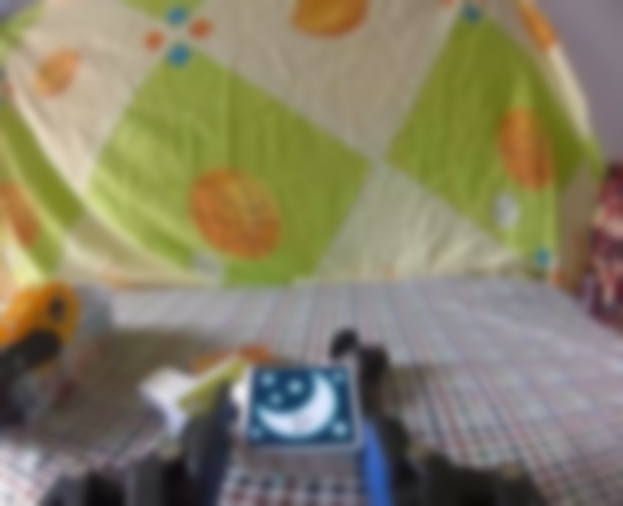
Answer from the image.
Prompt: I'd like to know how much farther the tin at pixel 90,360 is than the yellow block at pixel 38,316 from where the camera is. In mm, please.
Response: By about 102 mm.

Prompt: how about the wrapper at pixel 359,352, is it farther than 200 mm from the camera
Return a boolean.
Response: True

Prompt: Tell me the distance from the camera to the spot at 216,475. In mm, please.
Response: The camera is 69 mm from the spot at 216,475.

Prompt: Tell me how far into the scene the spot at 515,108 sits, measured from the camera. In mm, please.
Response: Estimated at 486 mm.

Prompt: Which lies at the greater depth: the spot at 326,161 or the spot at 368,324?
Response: Farther: the spot at 326,161

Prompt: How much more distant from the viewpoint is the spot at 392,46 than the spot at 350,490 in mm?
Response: Something like 333 mm.

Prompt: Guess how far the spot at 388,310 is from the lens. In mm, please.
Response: Roughly 427 mm.

